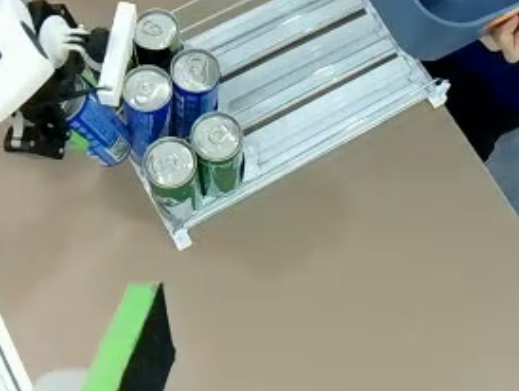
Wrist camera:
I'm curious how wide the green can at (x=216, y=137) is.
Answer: About 46mm.
